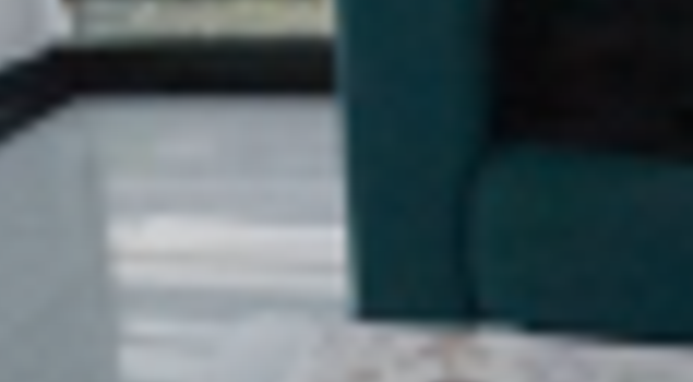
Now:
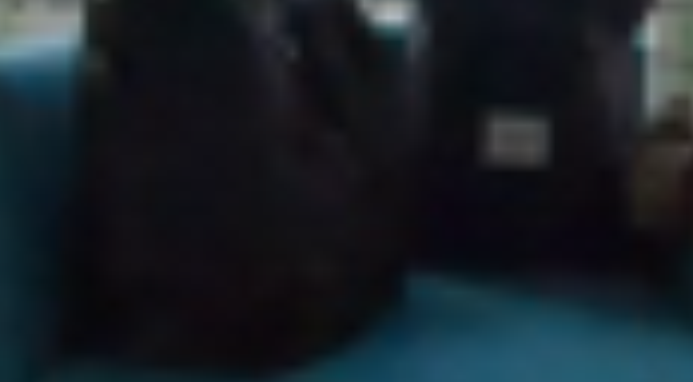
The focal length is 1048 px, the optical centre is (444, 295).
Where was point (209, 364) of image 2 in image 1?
[675, 152]
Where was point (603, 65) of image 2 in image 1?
out of view
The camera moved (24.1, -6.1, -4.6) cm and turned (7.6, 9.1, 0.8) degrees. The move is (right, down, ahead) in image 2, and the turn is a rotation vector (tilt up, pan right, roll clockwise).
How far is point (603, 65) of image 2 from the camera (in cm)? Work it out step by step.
Match in image 1: out of view, so can't triangulate
Estimated depth ≈ 119.8 cm
